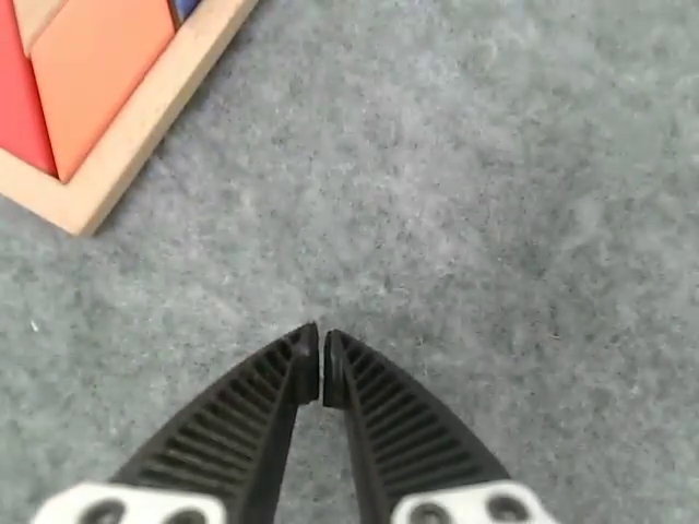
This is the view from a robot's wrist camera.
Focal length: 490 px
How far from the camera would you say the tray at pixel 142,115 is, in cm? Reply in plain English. 12.7 centimeters.
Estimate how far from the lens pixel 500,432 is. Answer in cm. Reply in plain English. Around 14.3 centimeters.
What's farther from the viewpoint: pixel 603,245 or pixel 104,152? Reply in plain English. It would be pixel 603,245.
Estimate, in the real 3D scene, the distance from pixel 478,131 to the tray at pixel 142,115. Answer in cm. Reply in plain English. Somewhere around 9.6 centimeters.
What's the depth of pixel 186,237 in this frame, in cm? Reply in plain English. I'd estimate 13.6 centimeters.
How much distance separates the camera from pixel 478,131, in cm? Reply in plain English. It's about 15.2 centimeters away.
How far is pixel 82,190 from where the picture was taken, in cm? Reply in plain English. Estimated at 12.3 centimeters.
